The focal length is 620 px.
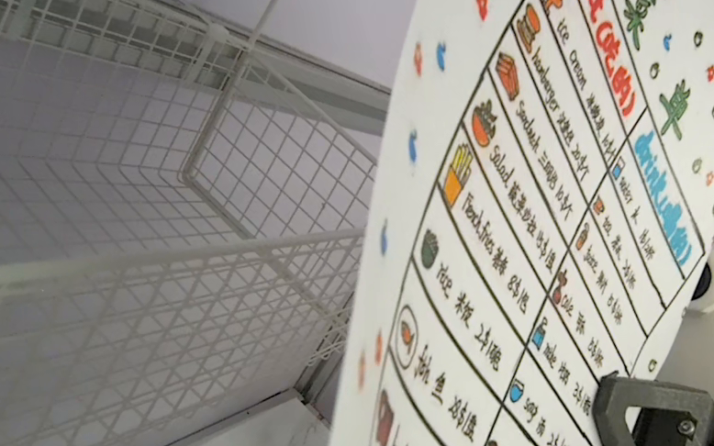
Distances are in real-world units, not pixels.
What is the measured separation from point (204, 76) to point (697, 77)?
0.836 feet

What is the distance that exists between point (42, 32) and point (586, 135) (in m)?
0.23

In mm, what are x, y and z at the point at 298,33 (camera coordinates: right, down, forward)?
(-33, -114, 438)

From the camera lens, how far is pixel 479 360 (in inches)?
5.98

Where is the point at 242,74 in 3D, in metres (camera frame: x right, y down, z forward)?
(-0.059, -0.075, 0.378)

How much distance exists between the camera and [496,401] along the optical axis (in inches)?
6.33

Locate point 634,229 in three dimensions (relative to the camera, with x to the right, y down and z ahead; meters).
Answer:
(0.099, 0.002, 0.206)

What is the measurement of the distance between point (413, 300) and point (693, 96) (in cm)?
14.9

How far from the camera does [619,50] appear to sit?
171 mm

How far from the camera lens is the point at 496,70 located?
13.6 cm

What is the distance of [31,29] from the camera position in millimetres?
284

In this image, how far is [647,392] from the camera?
0.23 m

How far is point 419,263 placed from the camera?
0.405 ft

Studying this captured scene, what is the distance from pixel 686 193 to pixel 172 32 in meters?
0.25

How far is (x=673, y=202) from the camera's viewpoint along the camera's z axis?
21.7 cm

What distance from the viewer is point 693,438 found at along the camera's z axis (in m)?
0.24
